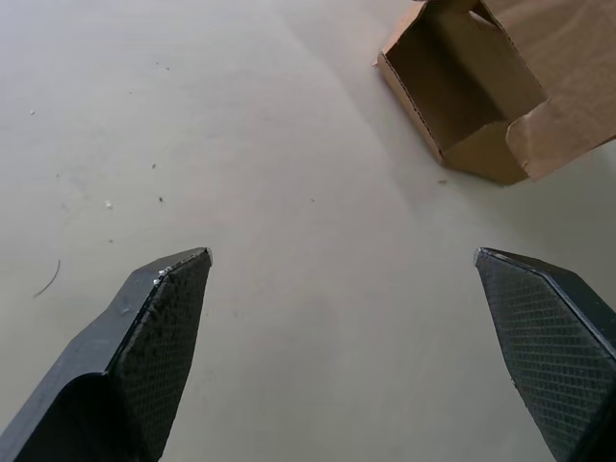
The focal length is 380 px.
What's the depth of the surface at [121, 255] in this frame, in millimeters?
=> 122 millimeters
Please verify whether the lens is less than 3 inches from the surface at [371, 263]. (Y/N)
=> N
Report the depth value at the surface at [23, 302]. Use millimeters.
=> 108 millimeters
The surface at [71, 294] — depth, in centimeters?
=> 11.3 centimeters
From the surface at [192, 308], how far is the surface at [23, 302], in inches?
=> 2.4 inches
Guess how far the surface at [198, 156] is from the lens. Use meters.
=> 0.145 meters
